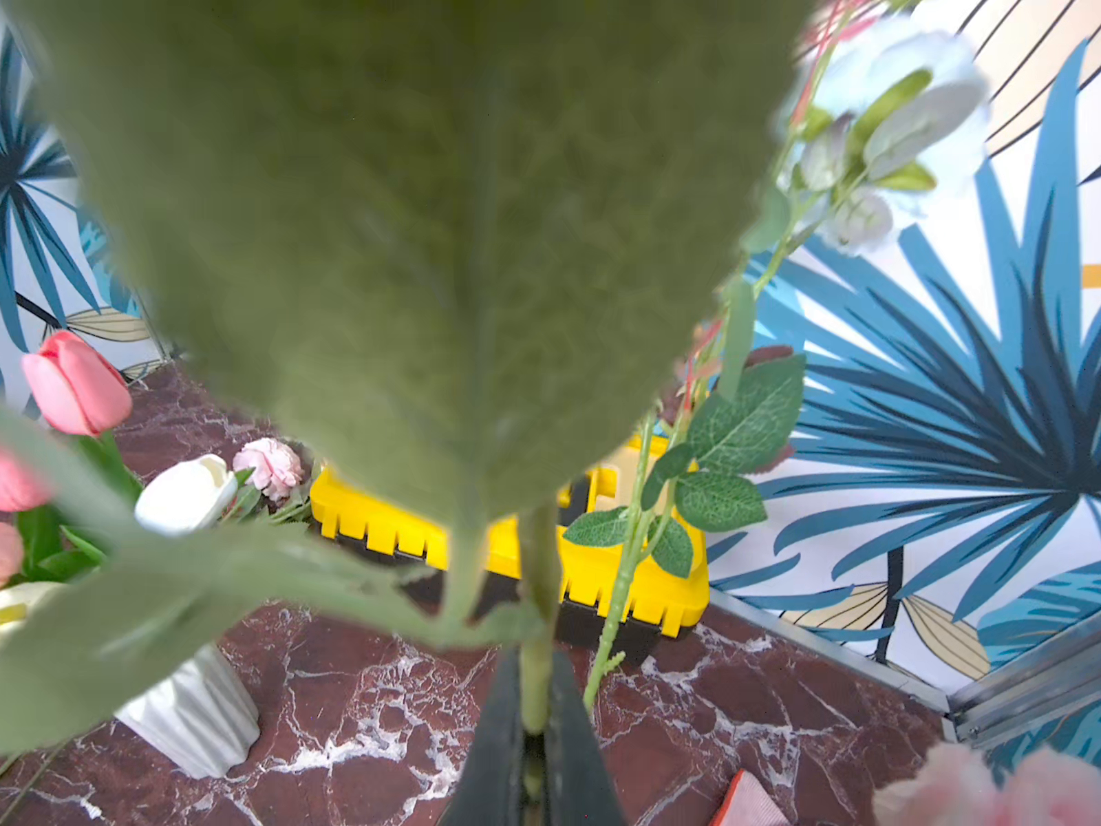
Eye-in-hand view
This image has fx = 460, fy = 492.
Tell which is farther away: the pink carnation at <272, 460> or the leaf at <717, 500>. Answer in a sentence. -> It's the pink carnation.
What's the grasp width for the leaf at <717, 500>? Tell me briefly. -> Looks like 38mm.
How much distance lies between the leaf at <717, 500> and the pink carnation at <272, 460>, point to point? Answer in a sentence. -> The distance is about 516mm.
